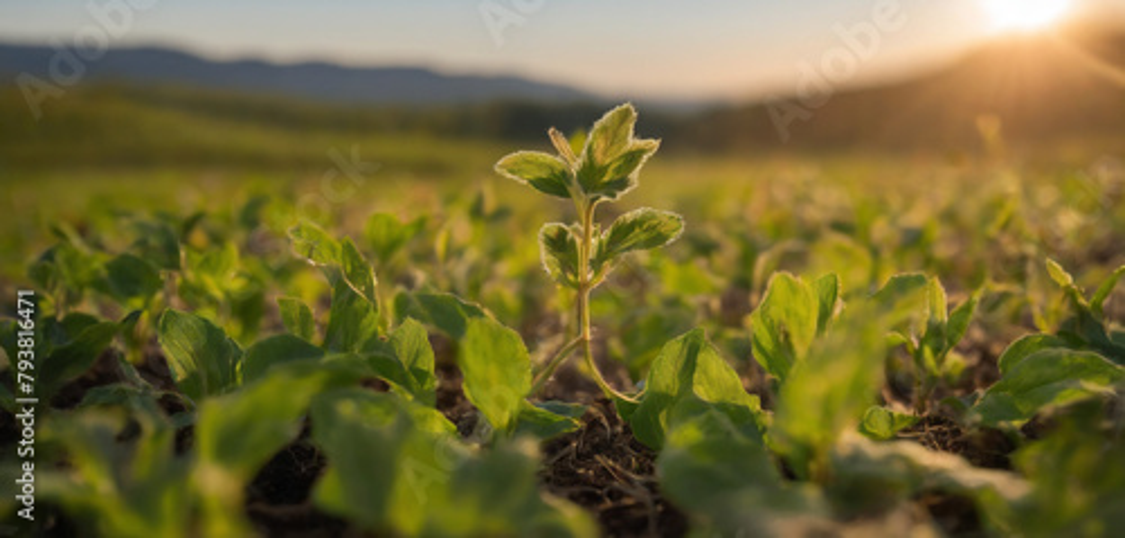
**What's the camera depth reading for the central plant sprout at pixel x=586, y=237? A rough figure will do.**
20 in

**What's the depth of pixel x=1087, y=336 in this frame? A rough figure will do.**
23 in

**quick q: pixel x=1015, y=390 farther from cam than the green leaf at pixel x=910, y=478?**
Yes

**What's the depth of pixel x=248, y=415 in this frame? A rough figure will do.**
14 in

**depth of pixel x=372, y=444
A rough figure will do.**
14 in

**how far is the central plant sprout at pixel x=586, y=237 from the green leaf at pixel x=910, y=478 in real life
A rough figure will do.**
7 in

